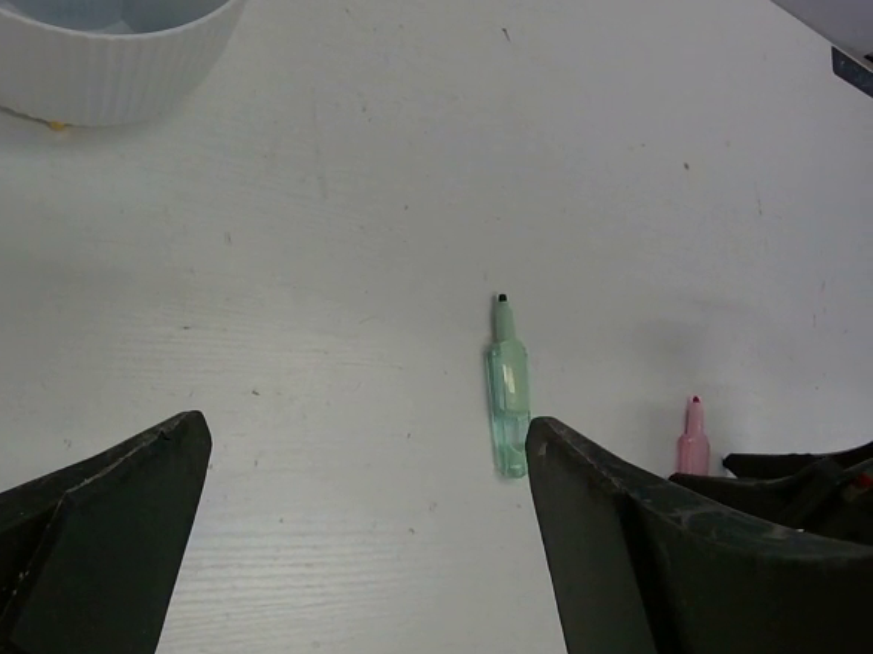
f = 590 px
Prompt: I need the approach-axis distance from the fingertips to the pink-capped marker seen at (692,445). Tell me briefly.
Response: 15.9 cm more.

Prompt: distance left right from fingers to the pink-capped marker seen at (692,445)? Tell me briefly.
Response: Just about 24.5 cm to the right.

Prompt: whats the distance to the pale green marker seen at (507,364) from the gripper fingers
Tell me briefly.
Response: 23.6 cm, roughly.

